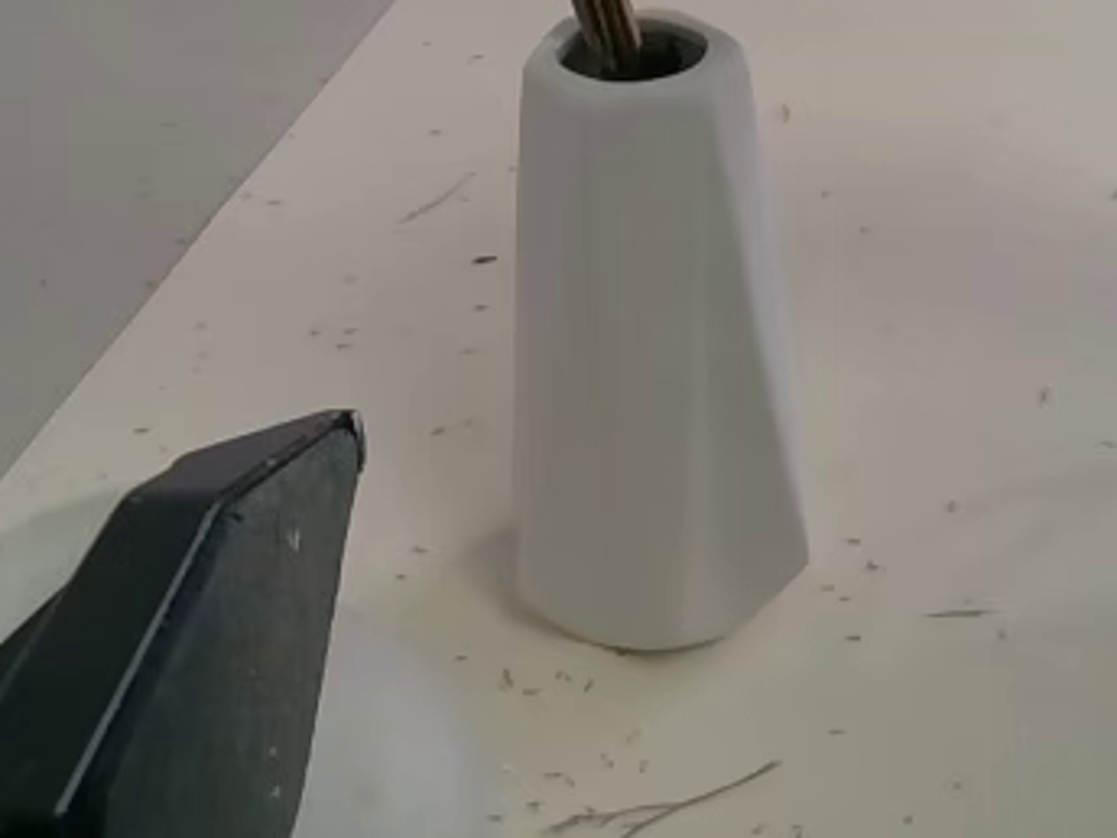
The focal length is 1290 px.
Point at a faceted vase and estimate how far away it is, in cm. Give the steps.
Location: (657, 362)
Edge pixels: (515, 338), (771, 325)
Apparent span = sqrt((771 - 515)^2 + (338 - 325)^2) = 256 px
True span: about 5.4 cm
Depth = focal length * true span / apparent span = 1290 * 5.4 / 256 = 27.2 cm
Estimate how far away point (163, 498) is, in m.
0.077
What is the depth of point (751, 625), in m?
0.317
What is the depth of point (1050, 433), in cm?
36.9
